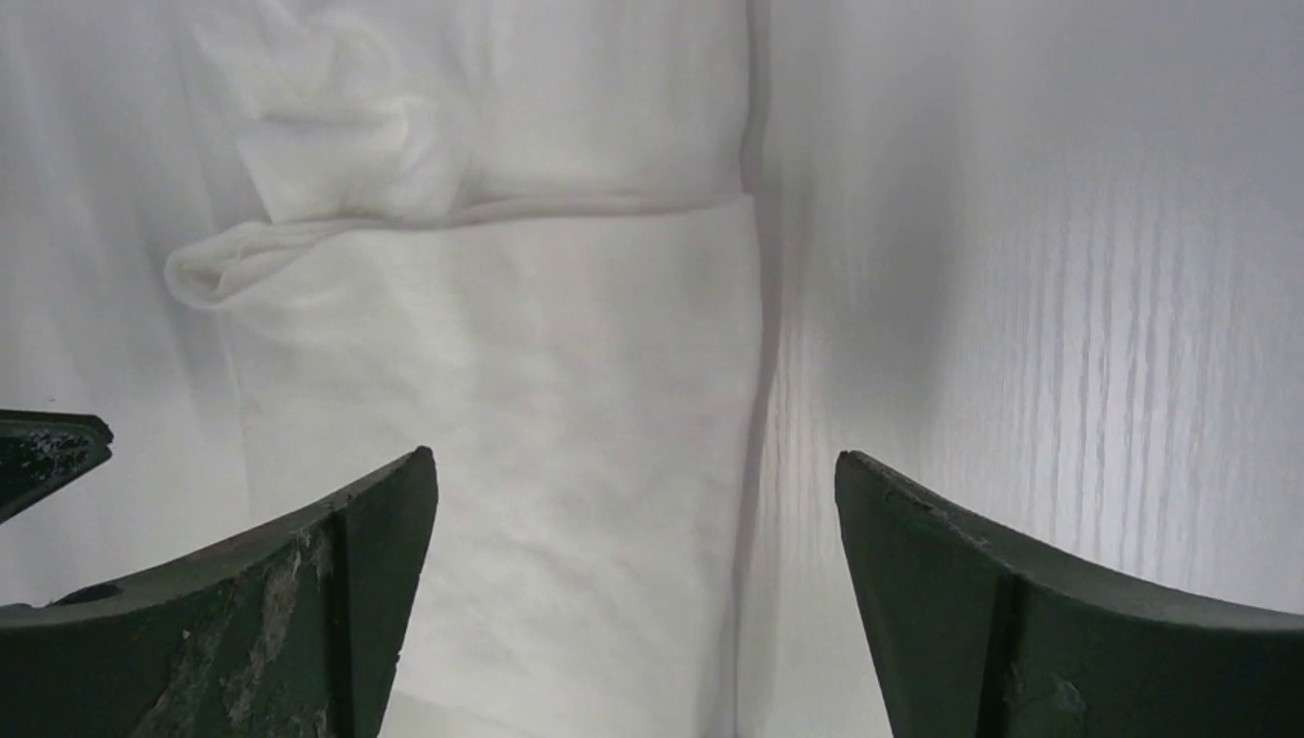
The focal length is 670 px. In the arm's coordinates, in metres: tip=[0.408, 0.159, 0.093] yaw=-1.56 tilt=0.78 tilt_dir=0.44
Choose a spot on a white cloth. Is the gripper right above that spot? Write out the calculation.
White cloth: at (535, 345)
Where the gripper would land: (727, 399)
Offset right in the image ≈ -0.071 m
Offset up in the image ≈ 0.014 m
Image right, in the arm's axes = (cos(yaw), sin(yaw)) = (cos(-1.56), sin(-1.56)) = (0.011, -1.000)
Image up, in the arm's axes = (-sin(yaw), cos(yaw)) = (1.000, 0.011)
Move = offset right · image right + offset up · image up = -0.071 · (0.011, -1.000) + 0.014 · (1.000, 0.011) = (0.013, 0.071) m
Goal = tip + move = (0.408, 0.159) + (0.013, 0.071) = (0.421, 0.230) m
Distance to move = √(0.013² + 0.071²) = 0.072 m
Lined up (within 0.02 m)? 0.072 ≥ 0.02, so no
